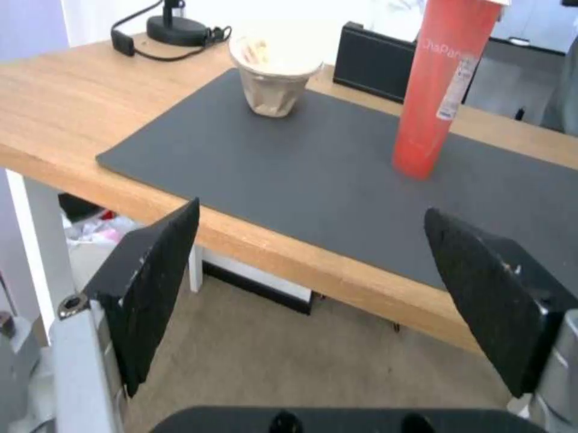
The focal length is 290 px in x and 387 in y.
Is the spot at (412, 78) at less than 0.2 m from the camera?
nope
Of the spot at (435, 346) and the spot at (19, 145), which is a longer way from the camera?
the spot at (435, 346)
What is the depth value of the spot at (180, 175) in meters? No need to be exact.
roughly 0.30 m
Estimate the camera's range to the spot at (284, 237). Use meters. No need to be exact.
roughly 0.27 m
